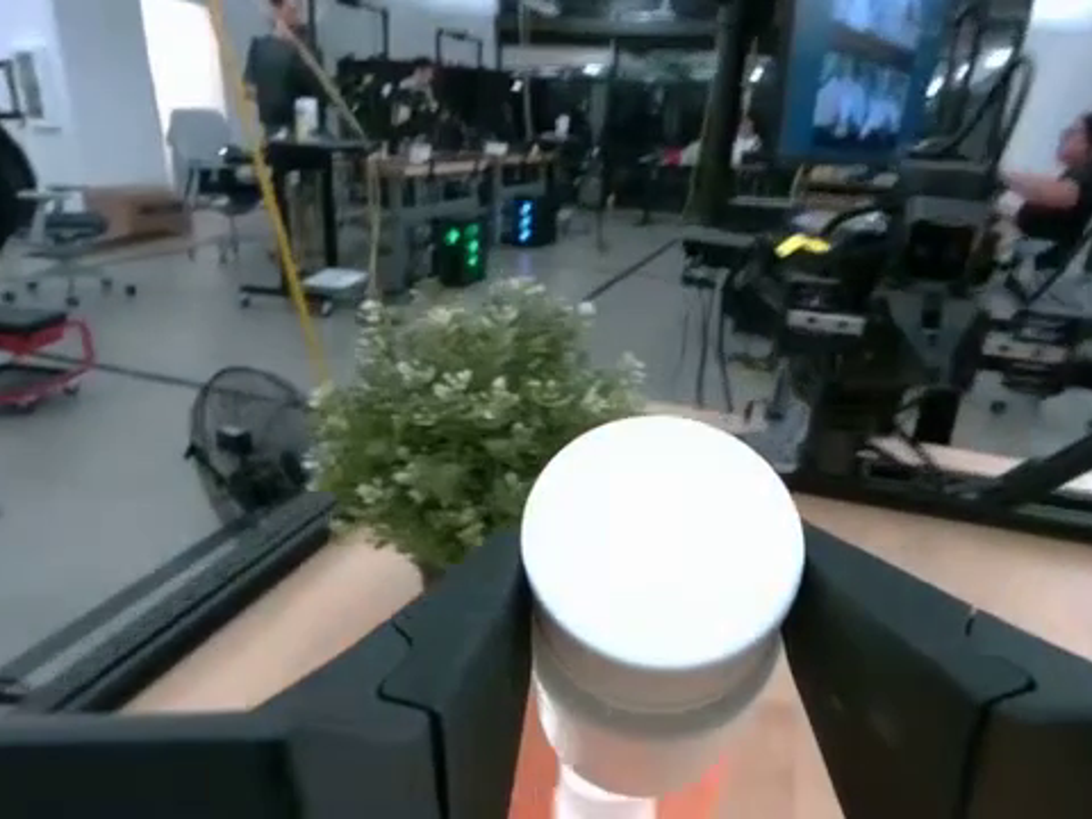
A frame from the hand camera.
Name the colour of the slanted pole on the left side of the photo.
The slanted pole is yellow.

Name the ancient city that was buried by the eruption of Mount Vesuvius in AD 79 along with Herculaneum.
Pompeii

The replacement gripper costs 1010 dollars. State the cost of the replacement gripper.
The replacement gripper costs 1010 dollars.

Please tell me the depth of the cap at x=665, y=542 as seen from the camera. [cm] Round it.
Roughly 9 cm

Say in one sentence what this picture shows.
A black gripper holds an object with a round white top over a wooden surface, with a leafy plant and a busy workshop behind it.

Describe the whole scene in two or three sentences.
In the foreground, two dark gripper fingers hold a white-topped cylindrical object above a light wooden table. A bushy green plant with pale flowers stands just beyond it, near a black floor fan. The background is a large indoor workspace with grey flooring, desks, chairs, a hanging screen, robotic equipment and a few people.

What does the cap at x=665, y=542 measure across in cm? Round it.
Roughly 3 cm

